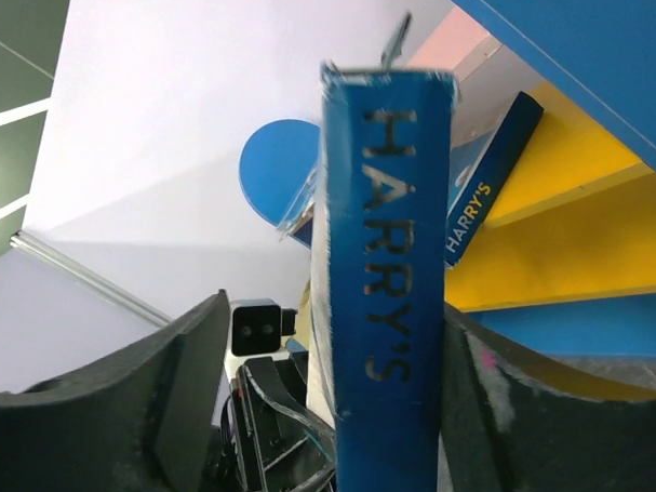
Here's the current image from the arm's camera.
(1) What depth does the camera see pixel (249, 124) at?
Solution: 79.0 centimeters
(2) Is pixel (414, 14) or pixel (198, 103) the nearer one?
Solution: pixel (414, 14)
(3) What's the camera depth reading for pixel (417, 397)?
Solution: 12.1 centimeters
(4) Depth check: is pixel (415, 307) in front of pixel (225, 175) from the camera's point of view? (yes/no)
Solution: yes
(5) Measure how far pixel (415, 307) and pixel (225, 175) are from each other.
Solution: 79.7 centimeters
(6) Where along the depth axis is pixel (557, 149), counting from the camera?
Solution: 36.5 centimeters
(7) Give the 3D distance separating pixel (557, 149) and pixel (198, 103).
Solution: 63.3 centimeters
